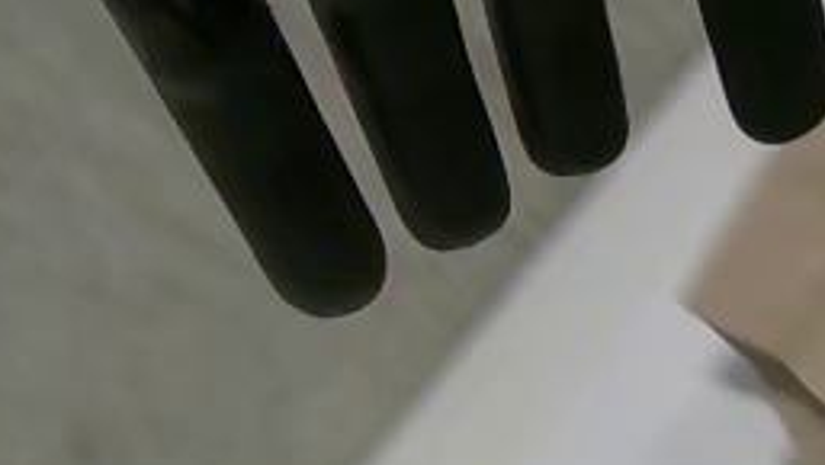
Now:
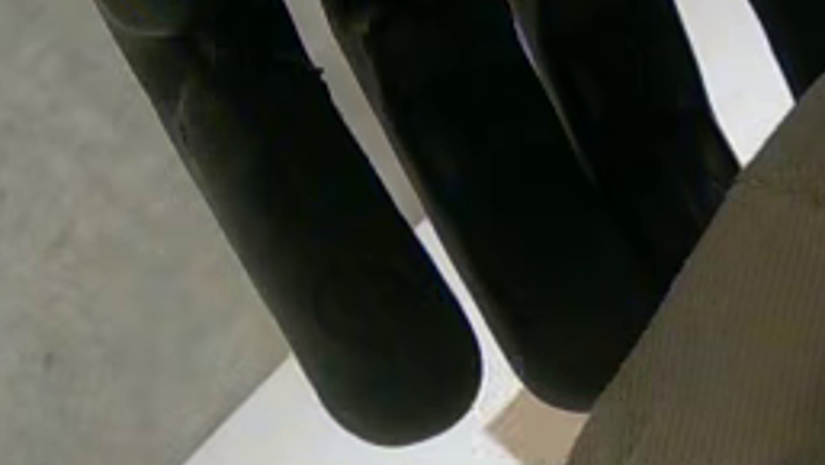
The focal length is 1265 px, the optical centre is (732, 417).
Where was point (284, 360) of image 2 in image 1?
[391, 415]
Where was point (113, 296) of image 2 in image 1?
[154, 344]
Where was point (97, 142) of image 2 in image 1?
[115, 132]
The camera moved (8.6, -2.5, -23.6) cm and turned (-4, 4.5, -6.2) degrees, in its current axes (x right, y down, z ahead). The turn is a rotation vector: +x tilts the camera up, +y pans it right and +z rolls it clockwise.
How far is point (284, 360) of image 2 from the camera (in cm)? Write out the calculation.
In image 1: (391, 415)
Lens distortion: small
Corrected for the turn = (391, 415) rotated by (4, -4.5, 6.2) degrees = (288, 282)
Shift in y = 282 - 360 = -78 px
Pixels from centre = 282 - 417 = -135 px
Depth = (focal length * move down - pixels from centre * move ahead) / shift = (1265 * (-2.5) - (-135) * (-23.6)) / (-78) = (-3162.5 - 3186) / (-78) = -6348.5 / (-78) = 81.4 cm
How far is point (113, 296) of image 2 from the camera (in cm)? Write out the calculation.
In image 1: (154, 344)
Lens distortion: small
Corrected for the turn = (154, 344) rotated by (4, -4.5, 6.2) degrees = (41, 179)
Shift in y = 179 - 296 = -117 px
Pixels from centre = 179 - 417 = -238 px
Depth = (focal length * move down - pixels from centre * move ahead) / shift = (1265 * (-2.5) - (-238) * (-23.6)) / (-117) = (-3162.5 - 5616.8) / (-117) = -8779.3 / (-117) = 75.0 cm
